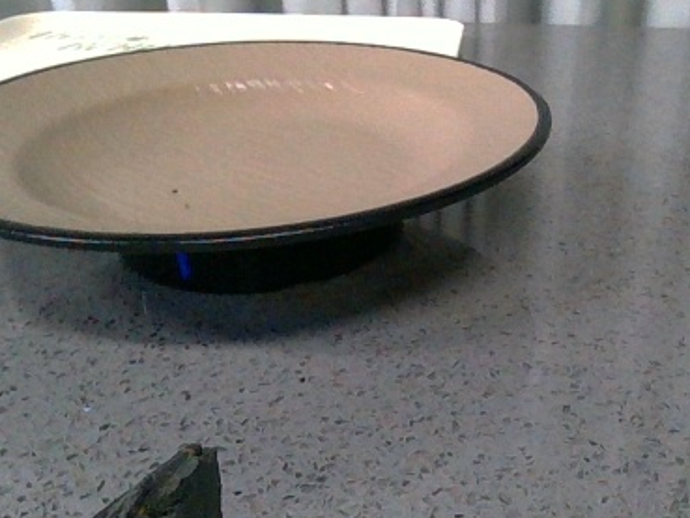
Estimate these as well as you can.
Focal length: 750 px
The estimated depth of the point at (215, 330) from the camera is 24.4 cm.
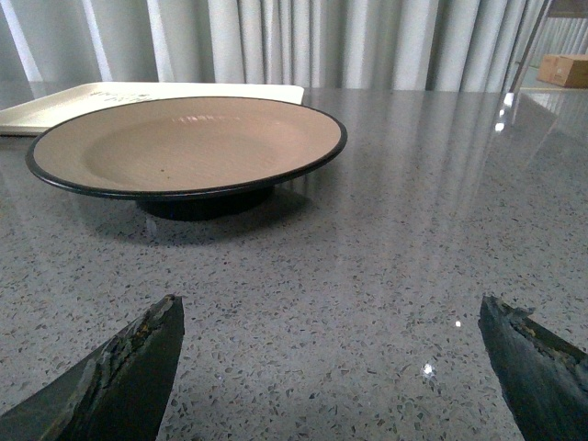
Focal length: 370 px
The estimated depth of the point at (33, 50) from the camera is 69.8 cm.
